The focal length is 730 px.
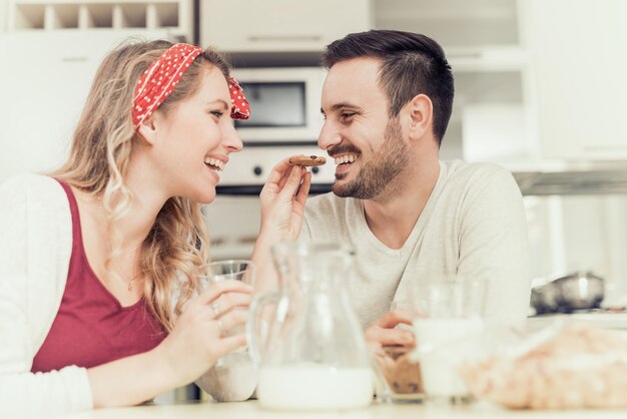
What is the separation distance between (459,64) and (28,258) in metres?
2.18

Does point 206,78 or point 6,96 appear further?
point 6,96

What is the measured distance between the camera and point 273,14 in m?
2.85

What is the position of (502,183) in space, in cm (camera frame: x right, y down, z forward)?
(43, -6, 168)

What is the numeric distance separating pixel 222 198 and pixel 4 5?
42.2 inches

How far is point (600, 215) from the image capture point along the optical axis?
3250 millimetres

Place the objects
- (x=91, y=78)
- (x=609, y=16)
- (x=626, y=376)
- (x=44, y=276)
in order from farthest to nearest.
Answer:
(x=609, y=16)
(x=91, y=78)
(x=44, y=276)
(x=626, y=376)

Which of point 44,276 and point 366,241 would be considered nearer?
point 44,276

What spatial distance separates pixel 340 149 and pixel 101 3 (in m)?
1.38

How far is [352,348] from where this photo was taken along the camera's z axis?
0.74 meters

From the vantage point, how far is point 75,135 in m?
1.46

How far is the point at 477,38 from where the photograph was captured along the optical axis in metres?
3.20

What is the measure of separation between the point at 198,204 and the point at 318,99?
1.22m

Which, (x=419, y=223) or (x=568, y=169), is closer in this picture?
(x=419, y=223)

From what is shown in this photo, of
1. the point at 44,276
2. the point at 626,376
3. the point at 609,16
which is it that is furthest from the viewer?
the point at 609,16

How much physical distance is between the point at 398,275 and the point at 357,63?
565 mm

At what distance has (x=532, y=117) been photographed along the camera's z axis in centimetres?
290

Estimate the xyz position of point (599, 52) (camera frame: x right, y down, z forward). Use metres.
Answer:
(1.15, -0.63, 2.94)

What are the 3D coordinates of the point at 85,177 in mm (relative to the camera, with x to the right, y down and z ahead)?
(-434, -60, 1397)

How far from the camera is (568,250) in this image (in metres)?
3.25

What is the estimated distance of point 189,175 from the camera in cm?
143

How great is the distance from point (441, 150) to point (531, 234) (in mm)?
566

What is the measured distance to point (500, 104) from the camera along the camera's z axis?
10.2 feet
